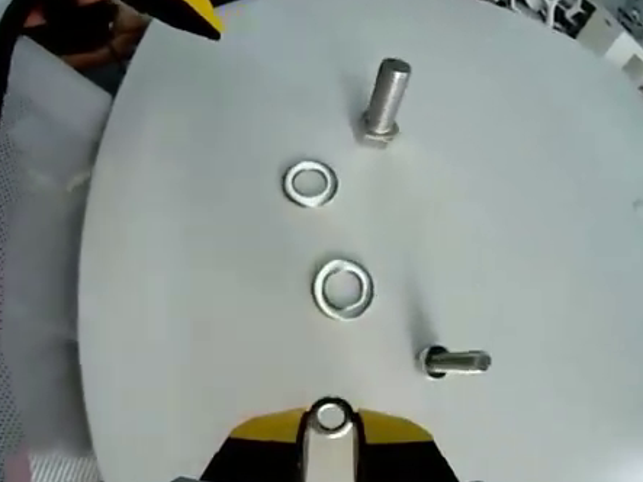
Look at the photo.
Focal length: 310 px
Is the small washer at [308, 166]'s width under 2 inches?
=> yes
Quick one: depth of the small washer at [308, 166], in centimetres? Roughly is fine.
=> 19 centimetres
